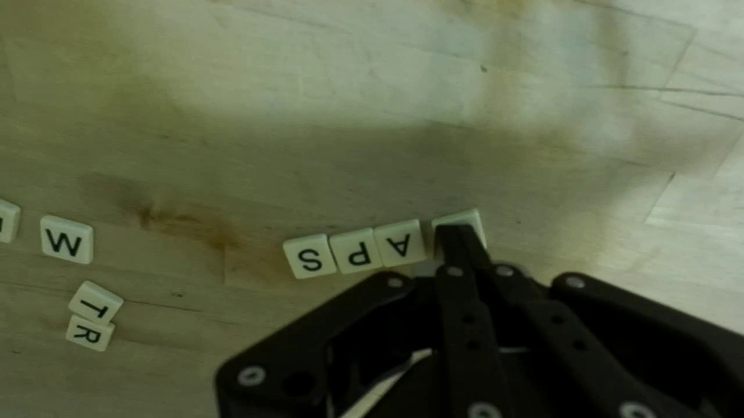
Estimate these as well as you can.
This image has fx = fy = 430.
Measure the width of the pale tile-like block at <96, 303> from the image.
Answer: 0.019 m.
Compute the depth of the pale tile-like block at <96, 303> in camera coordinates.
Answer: 0.194 m.
